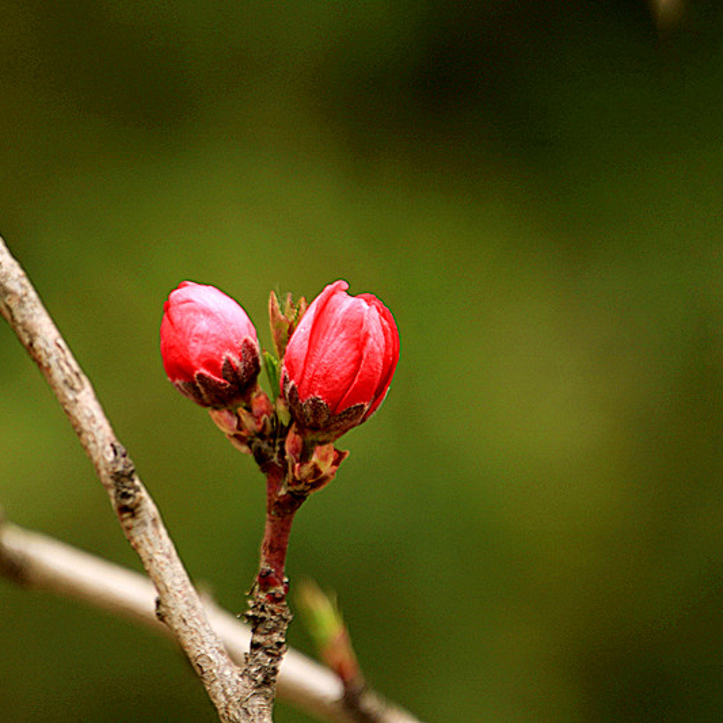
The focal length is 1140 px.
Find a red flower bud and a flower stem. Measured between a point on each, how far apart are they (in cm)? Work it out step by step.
Red flower bud: pixel (339, 362), depth ≈ 12.0 cm
Flower stem: pixel (276, 537), depth ≈ 12.3 cm
Offset in the image plane ≈ 2.0 cm
Depth offset = 12.3 - 12.0 = 0.3 cm
Distance = sqrt(offset in the image plane^2 + depth offset^2) = sqrt(2.0^2 + 0.3^2) = 2.0 cm
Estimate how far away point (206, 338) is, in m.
0.127
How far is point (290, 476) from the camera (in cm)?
12.3
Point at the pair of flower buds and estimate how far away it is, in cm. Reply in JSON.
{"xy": [307, 373], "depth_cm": 12.1}
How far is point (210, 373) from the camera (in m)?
0.127
